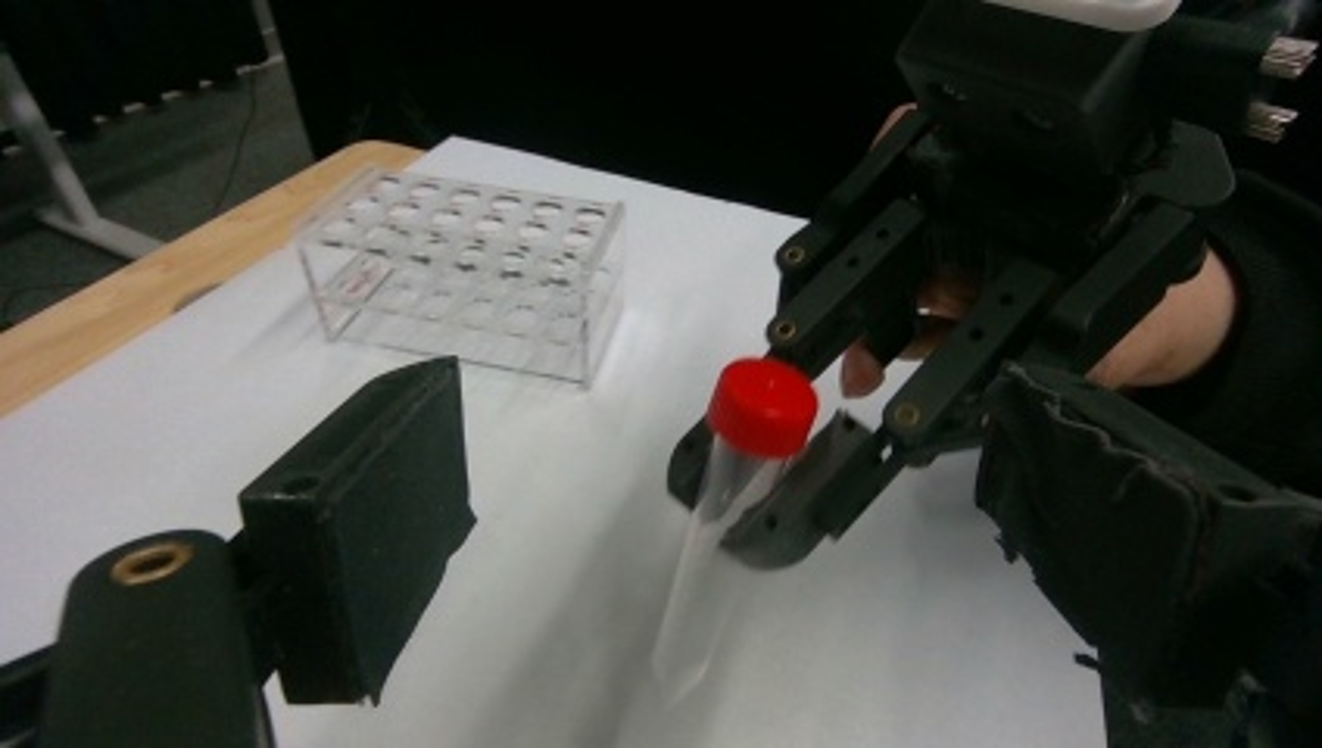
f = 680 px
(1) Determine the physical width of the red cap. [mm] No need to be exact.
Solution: Something like 19 millimetres.
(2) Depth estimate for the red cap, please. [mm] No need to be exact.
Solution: The camera is 135 millimetres from the red cap.
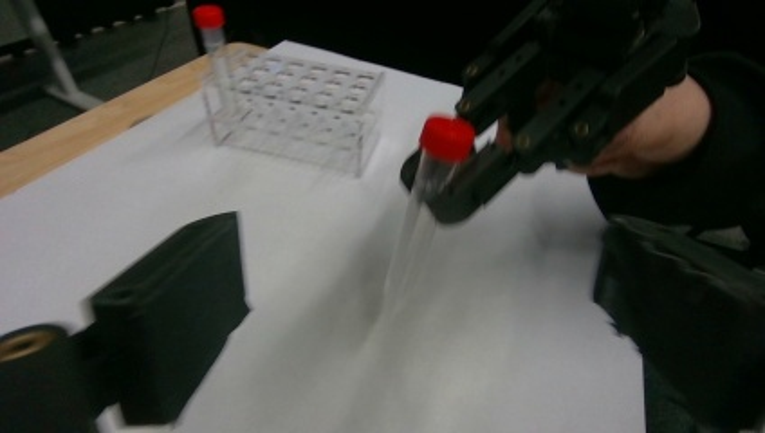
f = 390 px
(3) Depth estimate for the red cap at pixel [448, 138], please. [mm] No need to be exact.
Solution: The camera is 154 millimetres from the red cap at pixel [448, 138].
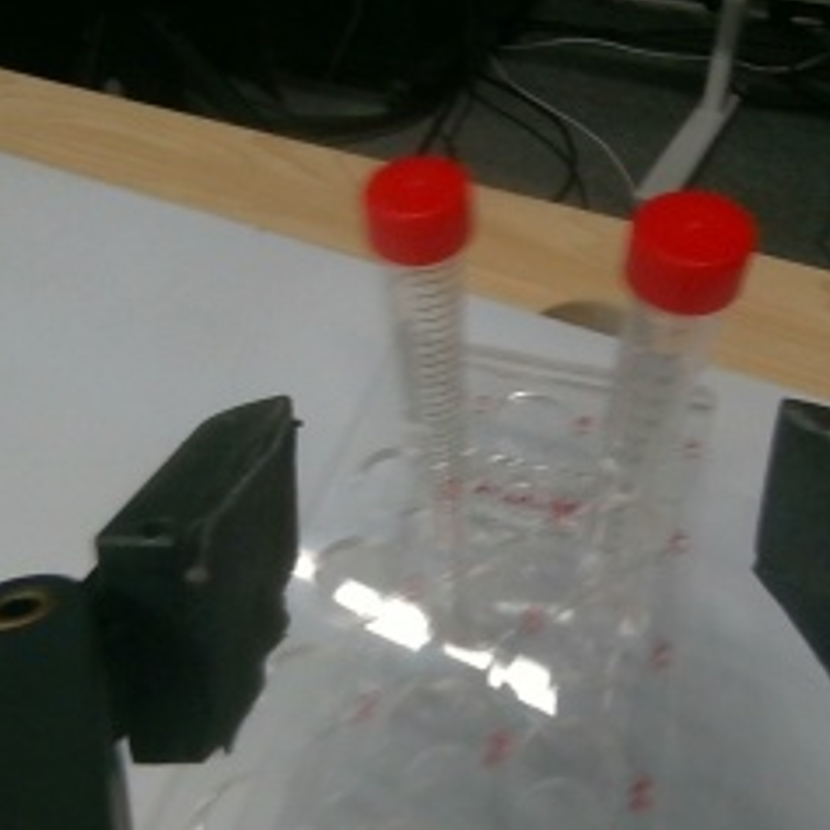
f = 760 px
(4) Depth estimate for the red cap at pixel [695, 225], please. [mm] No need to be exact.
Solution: The camera is 127 millimetres from the red cap at pixel [695, 225].
